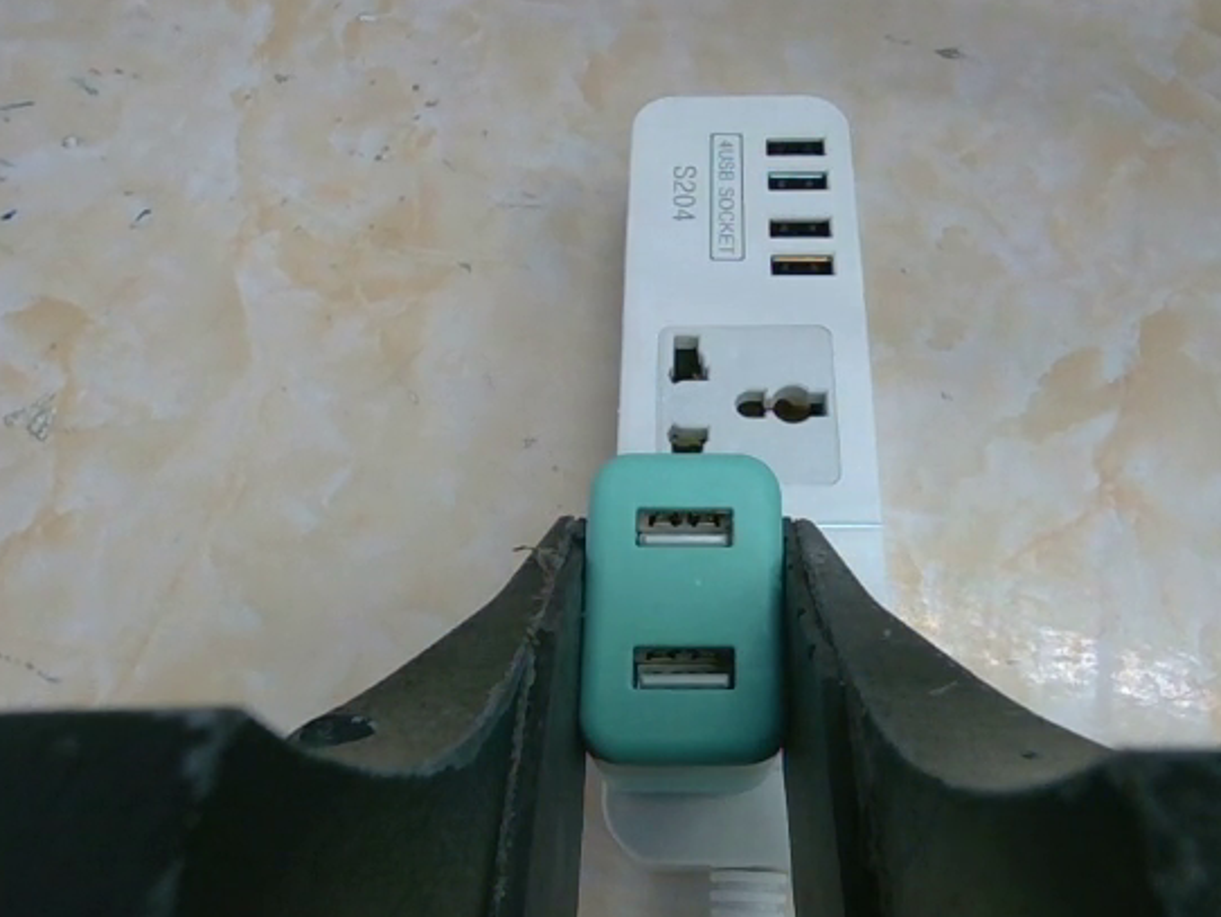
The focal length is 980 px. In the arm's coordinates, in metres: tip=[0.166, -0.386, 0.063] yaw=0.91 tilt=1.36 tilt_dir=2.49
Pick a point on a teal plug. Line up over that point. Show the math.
Teal plug: pixel (681, 688)
Spot straight below the gripper: (687, 545)
Gap right in the image: about 0.000 m
Gap up in the image: about -0.026 m
Image right, in the arm's axes = (cos(yaw), sin(yaw)) = (cos(0.91), sin(0.91)) = (0.614, 0.790)
Image up, in the arm's axes = (-sin(yaw), cos(yaw)) = (-0.790, 0.614)
Move = gap right * image right + gap up * image up = 0.000 * (0.614, 0.790) + (-0.026) * (-0.790, 0.614) = (0.021, -0.016) m
New position = tip + move = (0.166, -0.386) + (0.021, -0.016) = (0.187, -0.402) m
Length of the move = sqrt(0.021^2 + (-0.016)^2) = 0.026 m
Lined up before moving (within 0.02 m)? 0.026 >= 0.02, so no
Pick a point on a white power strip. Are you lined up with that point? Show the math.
White power strip: pixel (746, 334)
Spot straight below the gripper: (687, 545)
Gap right in the image: about 0.011 m
Gap up in the image: about 0.051 m
Image right, in the arm's axes = (cos(yaw), sin(yaw)) = (cos(0.91), sin(0.91)) = (0.614, 0.790)
Image up, in the arm's axes = (-sin(yaw), cos(yaw)) = (-0.790, 0.614)
Move = gap right * image right + gap up * image up = 0.011 * (0.614, 0.790) + 0.051 * (-0.790, 0.614) = (-0.034, 0.040) m
New position = tip + move = (0.166, -0.386) + (-0.034, 0.040) = (0.132, -0.346) m
Length of the move = sqrt((-0.034)^2 + 0.040^2) = 0.052 m
Lined up (within 0.02 m)? 0.052 >= 0.02, so no
